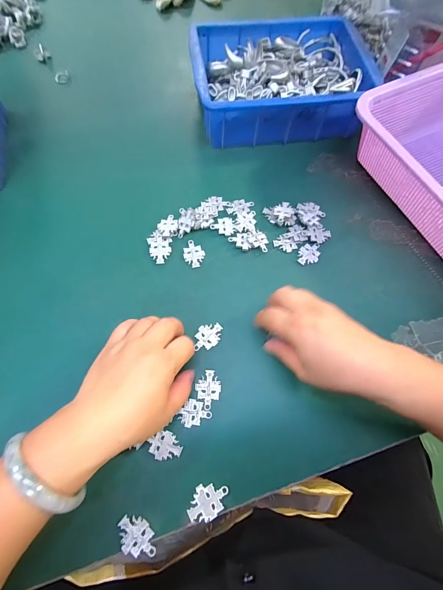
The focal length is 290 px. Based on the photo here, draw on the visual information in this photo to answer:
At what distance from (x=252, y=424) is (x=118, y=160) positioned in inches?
15.35

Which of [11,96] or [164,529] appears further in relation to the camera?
[11,96]

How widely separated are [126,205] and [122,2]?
1.516 ft

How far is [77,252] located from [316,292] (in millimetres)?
293

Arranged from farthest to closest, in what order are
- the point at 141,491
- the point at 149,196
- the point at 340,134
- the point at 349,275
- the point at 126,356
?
the point at 340,134 > the point at 149,196 > the point at 349,275 > the point at 141,491 > the point at 126,356

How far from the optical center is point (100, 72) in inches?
19.05

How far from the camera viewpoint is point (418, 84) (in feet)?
1.218

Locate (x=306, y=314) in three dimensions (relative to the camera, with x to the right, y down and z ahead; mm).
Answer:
(74, 17, 252)

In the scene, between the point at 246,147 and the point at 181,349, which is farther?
the point at 246,147

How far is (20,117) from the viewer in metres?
0.427

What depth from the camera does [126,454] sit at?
26.8 centimetres

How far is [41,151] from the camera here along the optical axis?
40.7cm

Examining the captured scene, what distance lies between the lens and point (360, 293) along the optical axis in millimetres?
346

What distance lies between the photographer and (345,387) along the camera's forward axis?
0.771 ft

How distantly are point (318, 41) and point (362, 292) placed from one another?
1.301ft

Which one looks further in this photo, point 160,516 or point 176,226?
point 176,226

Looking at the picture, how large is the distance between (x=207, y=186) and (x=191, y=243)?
0.100 metres

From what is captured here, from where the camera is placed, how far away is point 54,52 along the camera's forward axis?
1.594 feet

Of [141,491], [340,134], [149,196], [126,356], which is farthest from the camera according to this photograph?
[340,134]

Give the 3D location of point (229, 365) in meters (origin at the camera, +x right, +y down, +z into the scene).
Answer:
(0.008, 0.075, 0.304)

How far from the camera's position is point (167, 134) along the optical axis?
44.2cm

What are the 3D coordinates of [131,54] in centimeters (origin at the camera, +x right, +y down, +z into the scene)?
(-15.7, -42.3, 50.7)

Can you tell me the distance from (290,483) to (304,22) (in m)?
0.601
